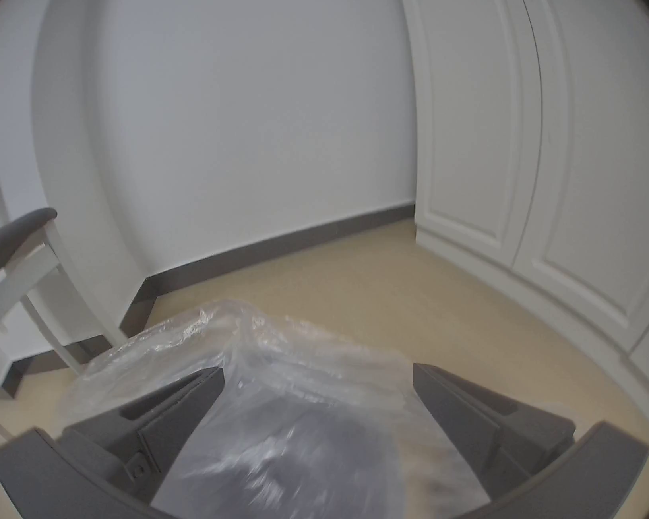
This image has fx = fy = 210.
Depth estimate for the spot at pixel <158, 268>, please. Roughly is fine. -> 63 centimetres
Let me check the distance from the spot at pixel <252, 112> to the spot at pixel <158, 268>. Roughly is fine. -> 65 centimetres
Tell me the distance from the viewpoint to the spot at pixel <252, 112>. Roughly is fine. -> 56 centimetres
How far is the spot at pixel <131, 257> from where the picture was taken? Roughly is fine. -> 55 centimetres
Could you tell me how far apart the spot at pixel <430, 203> and the spot at pixel <131, 257> really are? Roughly is fine. -> 108 centimetres
